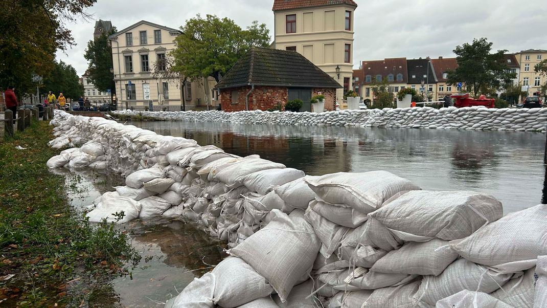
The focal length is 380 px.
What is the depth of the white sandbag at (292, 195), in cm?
246.5
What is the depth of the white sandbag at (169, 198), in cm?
432.0
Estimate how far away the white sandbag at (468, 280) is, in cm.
145.2
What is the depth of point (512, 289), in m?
1.299
